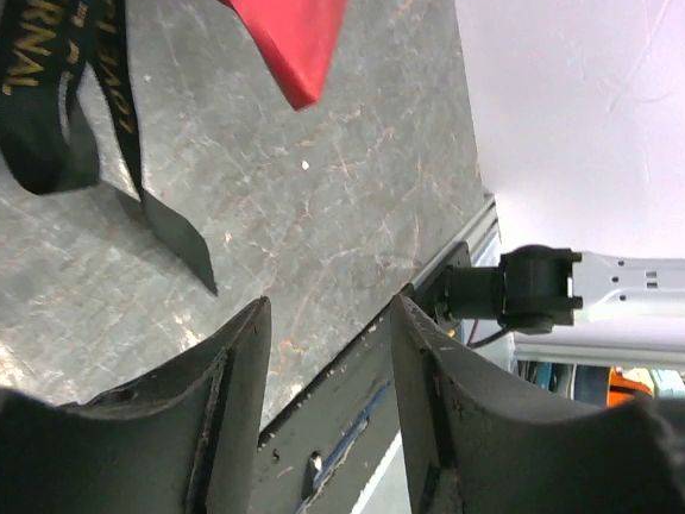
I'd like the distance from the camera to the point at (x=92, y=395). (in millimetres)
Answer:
~205mm
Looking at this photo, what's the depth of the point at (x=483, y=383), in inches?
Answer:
~3.2in
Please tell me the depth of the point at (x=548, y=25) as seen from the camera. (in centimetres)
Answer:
~66.7cm
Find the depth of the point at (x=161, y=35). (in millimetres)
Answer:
~242mm
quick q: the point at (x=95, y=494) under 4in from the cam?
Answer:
yes
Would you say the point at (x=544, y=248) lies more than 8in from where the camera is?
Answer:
yes
